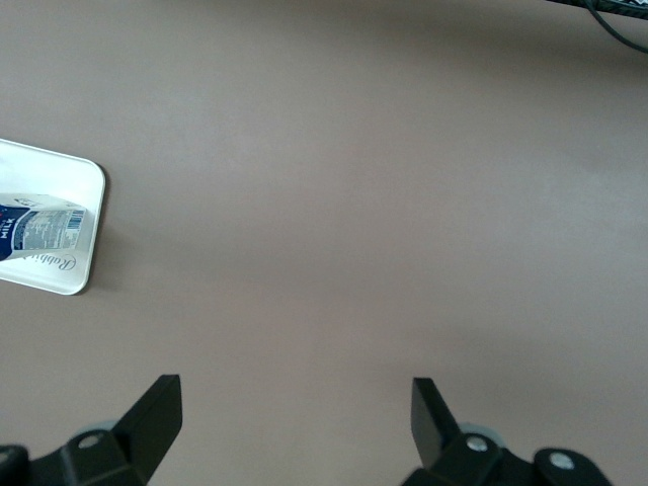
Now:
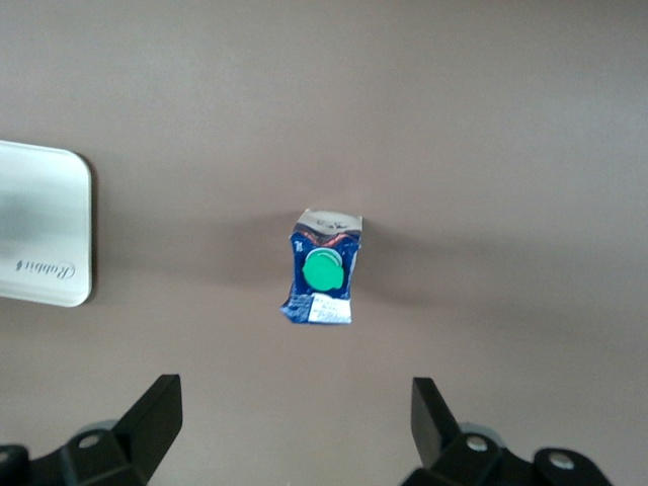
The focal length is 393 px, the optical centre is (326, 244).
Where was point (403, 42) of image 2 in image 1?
[373, 103]
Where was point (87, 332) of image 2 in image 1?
[75, 321]
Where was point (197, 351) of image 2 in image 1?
[173, 347]
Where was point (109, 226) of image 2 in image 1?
[113, 227]
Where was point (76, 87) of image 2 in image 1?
[106, 111]
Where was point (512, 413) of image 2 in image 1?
hidden
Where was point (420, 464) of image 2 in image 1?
on the gripper
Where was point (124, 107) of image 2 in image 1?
[142, 130]
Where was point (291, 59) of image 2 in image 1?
[283, 107]
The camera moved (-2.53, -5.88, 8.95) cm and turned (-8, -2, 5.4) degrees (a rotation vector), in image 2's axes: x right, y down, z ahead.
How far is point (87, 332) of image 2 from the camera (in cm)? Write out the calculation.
In image 1: (75, 321)
Lens distortion: small
Corrected for the turn = (75, 321) rotated by (8, 2, -5.4) degrees = (104, 286)
Parallax in y = 286 - 332 = -46 px
Pixels from centre = 286 - 244 = 42 px
Depth = (focal length * move down - pixels from centre * move ahead) / parallax = (393 * (-5.88) - 42 * 8.95) / (-46) = (-2310.84 - 375.9) / (-46) = -2686.74 / (-46) = 58.4 cm
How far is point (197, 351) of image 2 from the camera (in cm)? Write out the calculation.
In image 1: (173, 347)
Lens distortion: small
Corrected for the turn = (173, 347) rotated by (8, 2, -5.4) degrees = (200, 302)
Parallax in y = 302 - 351 = -49 px
Pixels from centre = 302 - 244 = 58 px
Depth = (focal length * move down - pixels from centre * move ahead) / parallax = (393 * (-5.88) - 58 * 8.95) / (-49) = (-2310.84 - 519.1) / (-49) = -2829.94 / (-49) = 57.8 cm
